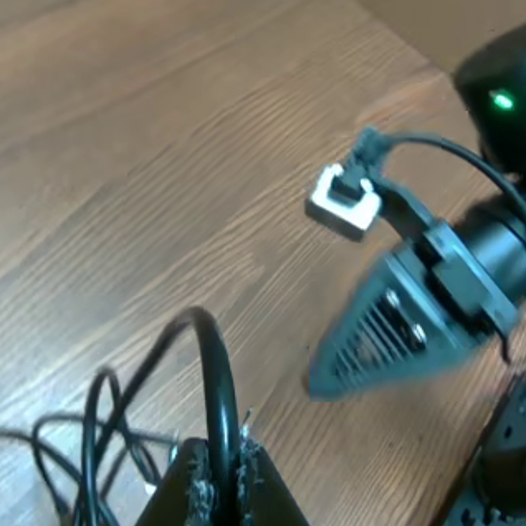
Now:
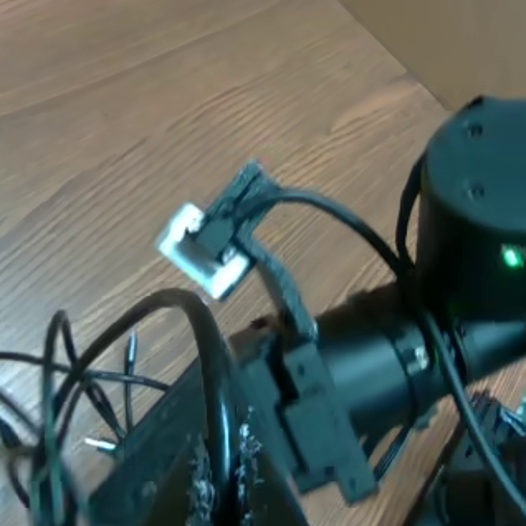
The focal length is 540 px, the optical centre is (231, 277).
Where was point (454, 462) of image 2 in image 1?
[492, 442]
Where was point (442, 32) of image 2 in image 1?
[461, 19]
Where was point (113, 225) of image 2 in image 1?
[143, 227]
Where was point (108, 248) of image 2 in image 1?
[139, 249]
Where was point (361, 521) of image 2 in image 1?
[398, 502]
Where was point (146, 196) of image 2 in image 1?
[173, 198]
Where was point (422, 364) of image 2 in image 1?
moved
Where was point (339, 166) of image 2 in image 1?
hidden
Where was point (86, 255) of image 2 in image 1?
[119, 256]
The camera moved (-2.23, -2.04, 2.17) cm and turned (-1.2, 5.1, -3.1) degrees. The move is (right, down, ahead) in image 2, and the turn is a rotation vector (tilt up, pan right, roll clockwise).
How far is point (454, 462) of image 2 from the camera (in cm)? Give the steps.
Match in image 1: (492, 442)
Lens distortion: small
Without the rotation = (492, 442) rotated by (1.2, -5.1, 3.1) degrees = (425, 436)
Shift in x = 425 - 454 = -29 px
Pixels from centre = 425 - 231 = 194 px
Depth = (focal length × move right - pixels from centre × move ahead) / shift = (540 × (-2.23) - 194 × 2.17) / (-29) = (-1204.2 - 420.98) / (-29) = -1625.18 / (-29) = 56.0 cm
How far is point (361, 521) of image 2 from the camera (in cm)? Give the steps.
Match in image 1: (398, 502)
Lens distortion: small
Without the rotation = (398, 502) rotated by (1.2, -5.1, 3.1) degrees = (334, 491)
Shift in y = 491 - 521 = -30 px
Pixels from centre = 491 - 277 = 214 px
Depth = (focal length × move down - pixels from centre × move ahead) / shift = (540 × (-2.04) - 214 × 2.17) / (-30) = (-1101.6 - 464.38) / (-30) = -1565.98 / (-30) = 52.2 cm
